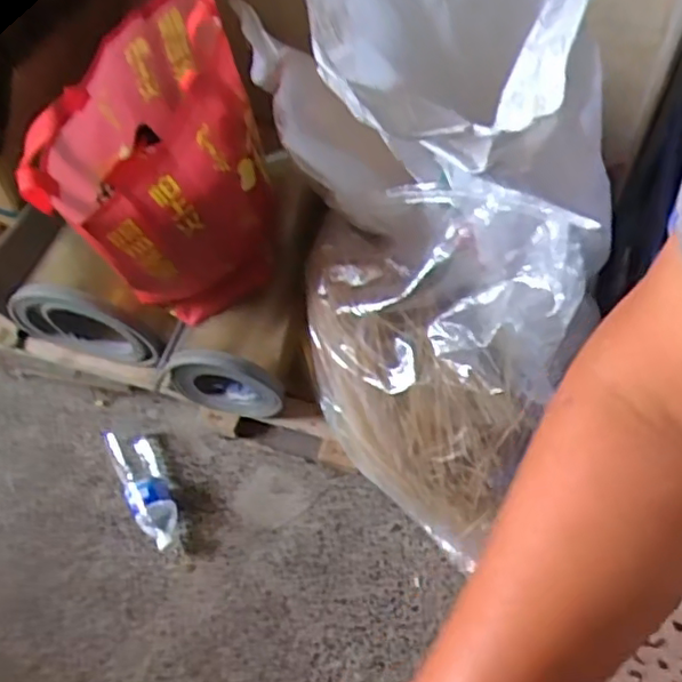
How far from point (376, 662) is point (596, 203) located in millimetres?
701

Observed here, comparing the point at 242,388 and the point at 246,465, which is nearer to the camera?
the point at 242,388

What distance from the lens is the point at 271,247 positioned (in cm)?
104.9

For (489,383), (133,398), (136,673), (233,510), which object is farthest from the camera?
(133,398)

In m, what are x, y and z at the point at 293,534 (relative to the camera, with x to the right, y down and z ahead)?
(-0.077, 0.311, 1.118)

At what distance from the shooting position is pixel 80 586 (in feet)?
3.603

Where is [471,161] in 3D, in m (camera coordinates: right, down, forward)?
(0.125, -0.172, 0.678)

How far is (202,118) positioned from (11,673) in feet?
2.805

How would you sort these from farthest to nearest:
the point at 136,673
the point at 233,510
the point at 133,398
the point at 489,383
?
1. the point at 133,398
2. the point at 233,510
3. the point at 136,673
4. the point at 489,383

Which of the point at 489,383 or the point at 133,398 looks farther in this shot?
the point at 133,398

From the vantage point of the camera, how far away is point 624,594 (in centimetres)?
27.6

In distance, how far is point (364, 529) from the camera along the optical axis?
3.648 feet

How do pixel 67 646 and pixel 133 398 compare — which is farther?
pixel 133 398

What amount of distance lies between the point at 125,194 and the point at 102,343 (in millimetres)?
444

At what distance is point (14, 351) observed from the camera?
48.90 inches

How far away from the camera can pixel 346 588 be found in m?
1.068

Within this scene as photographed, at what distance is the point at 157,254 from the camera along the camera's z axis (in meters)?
0.885

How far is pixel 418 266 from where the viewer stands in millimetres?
849

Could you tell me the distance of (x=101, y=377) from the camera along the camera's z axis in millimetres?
1227

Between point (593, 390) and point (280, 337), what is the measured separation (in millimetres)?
863

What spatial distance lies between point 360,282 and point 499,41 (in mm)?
433

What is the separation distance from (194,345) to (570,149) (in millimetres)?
586

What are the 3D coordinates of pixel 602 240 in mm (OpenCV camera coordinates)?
(319, -122, 862)
